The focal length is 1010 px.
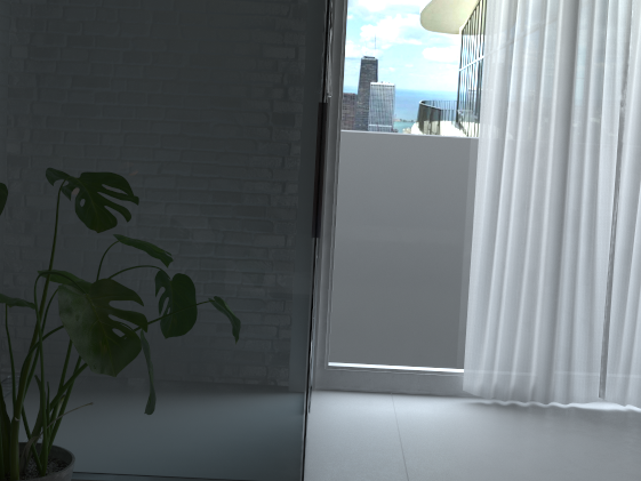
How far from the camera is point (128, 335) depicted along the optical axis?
229 cm

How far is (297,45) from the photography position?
3171mm

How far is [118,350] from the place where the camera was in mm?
2281

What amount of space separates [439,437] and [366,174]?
47.5 inches

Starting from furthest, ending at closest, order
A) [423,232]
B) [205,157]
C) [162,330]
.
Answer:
[423,232]
[205,157]
[162,330]

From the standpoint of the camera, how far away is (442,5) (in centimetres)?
437

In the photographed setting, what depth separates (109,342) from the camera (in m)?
2.27

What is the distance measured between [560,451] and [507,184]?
45.7 inches

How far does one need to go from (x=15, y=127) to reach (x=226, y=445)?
4.03 feet

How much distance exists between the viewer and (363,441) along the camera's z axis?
3.87m

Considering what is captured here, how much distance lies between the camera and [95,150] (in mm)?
3225

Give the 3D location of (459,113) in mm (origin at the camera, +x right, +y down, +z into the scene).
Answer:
(617, -562, 4434)

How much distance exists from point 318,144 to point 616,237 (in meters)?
1.73

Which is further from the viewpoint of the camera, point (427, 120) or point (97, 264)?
point (427, 120)

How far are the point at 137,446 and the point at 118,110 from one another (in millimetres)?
1094

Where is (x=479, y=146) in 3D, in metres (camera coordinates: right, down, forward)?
(0.68, -0.40, 4.32)

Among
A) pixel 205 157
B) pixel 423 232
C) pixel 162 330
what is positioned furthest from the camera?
pixel 423 232

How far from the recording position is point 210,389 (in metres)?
3.32

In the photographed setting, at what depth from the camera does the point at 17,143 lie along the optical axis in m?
3.23

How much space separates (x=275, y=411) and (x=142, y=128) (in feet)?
3.33

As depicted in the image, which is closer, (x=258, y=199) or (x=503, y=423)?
(x=258, y=199)

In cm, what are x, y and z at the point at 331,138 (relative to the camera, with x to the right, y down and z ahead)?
(5, -45, 440)

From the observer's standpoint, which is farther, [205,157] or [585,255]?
[585,255]
